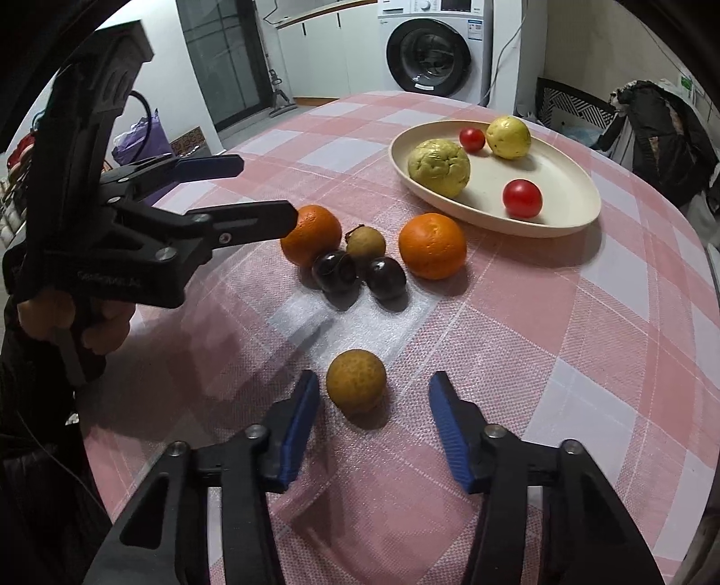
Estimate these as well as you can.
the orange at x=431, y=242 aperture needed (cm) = 3.7
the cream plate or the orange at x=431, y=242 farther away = cream plate
